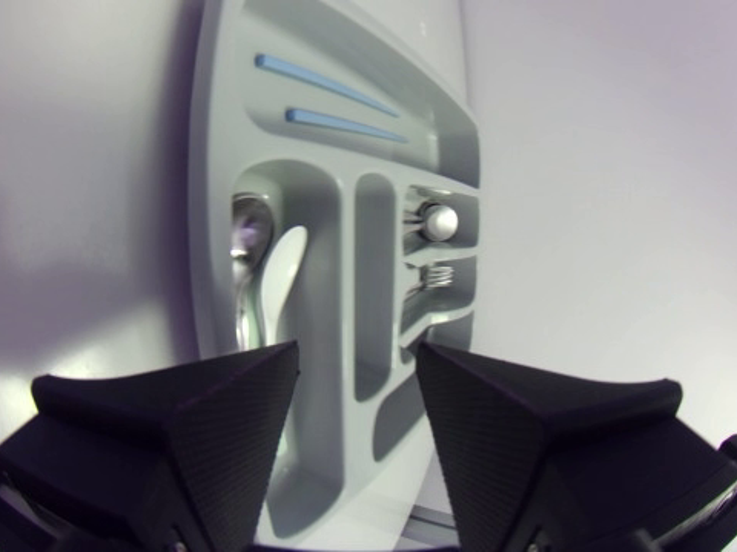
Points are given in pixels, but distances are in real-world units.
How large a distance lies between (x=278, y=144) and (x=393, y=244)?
98mm

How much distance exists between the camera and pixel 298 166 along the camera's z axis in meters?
0.13

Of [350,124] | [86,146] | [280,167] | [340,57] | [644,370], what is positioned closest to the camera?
[86,146]

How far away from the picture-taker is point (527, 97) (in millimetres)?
548

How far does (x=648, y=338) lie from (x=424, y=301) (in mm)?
511

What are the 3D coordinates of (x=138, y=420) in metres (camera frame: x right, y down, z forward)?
(-0.037, 0.024, 0.044)

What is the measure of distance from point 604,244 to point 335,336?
0.58 meters

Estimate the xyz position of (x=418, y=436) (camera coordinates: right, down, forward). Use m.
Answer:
(0.074, 0.237, 0.474)

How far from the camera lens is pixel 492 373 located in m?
0.08

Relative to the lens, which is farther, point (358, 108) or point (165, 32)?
point (358, 108)

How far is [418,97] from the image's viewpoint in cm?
26.4

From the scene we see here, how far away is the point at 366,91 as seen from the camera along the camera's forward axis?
0.767ft

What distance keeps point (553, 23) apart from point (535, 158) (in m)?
0.30

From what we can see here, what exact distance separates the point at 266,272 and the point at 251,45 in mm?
110

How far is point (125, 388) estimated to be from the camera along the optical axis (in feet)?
0.18

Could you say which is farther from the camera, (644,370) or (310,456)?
(644,370)

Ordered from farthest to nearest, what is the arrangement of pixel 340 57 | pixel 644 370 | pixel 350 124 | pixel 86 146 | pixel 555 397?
1. pixel 644 370
2. pixel 350 124
3. pixel 340 57
4. pixel 86 146
5. pixel 555 397

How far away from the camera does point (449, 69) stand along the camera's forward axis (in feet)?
1.50

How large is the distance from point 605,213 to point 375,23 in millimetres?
563

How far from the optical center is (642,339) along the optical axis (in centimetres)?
51.3

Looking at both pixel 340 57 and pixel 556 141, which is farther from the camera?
pixel 556 141

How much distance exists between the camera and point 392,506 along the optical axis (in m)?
0.41

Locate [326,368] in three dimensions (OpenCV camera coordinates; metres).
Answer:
(-0.021, 0.046, 0.169)
